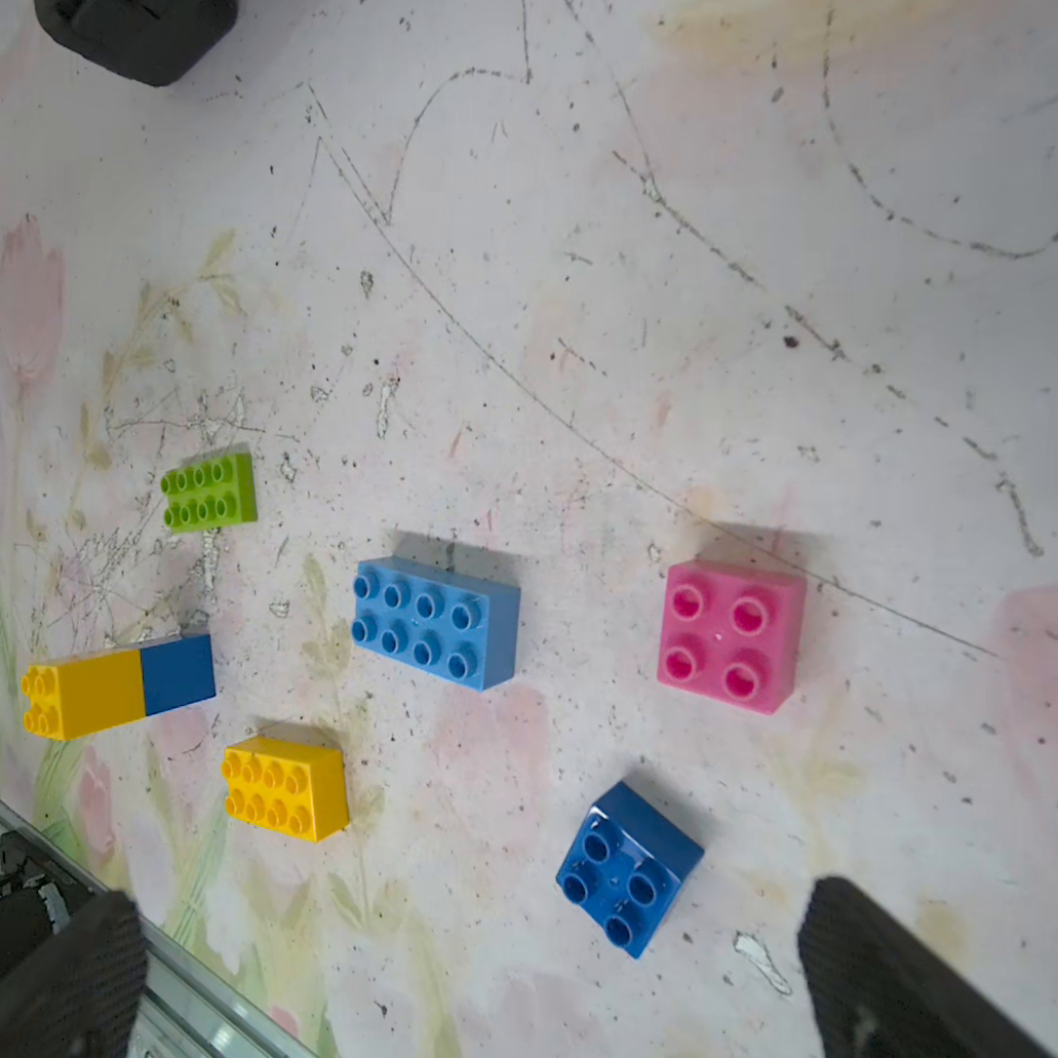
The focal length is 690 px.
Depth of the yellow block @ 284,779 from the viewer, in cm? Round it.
Somewhere near 31 cm.
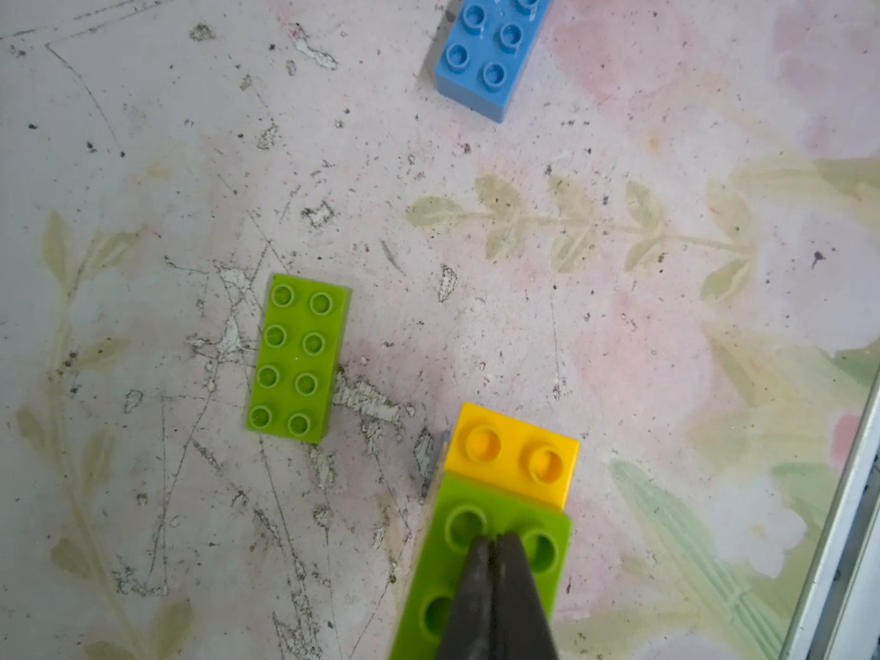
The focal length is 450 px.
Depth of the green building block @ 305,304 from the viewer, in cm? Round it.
Somewhere near 19 cm.
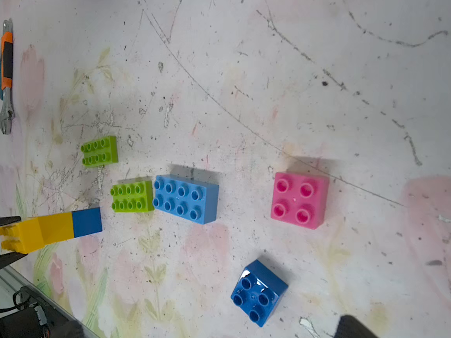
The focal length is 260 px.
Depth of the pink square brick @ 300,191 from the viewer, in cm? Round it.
Somewhere near 17 cm.
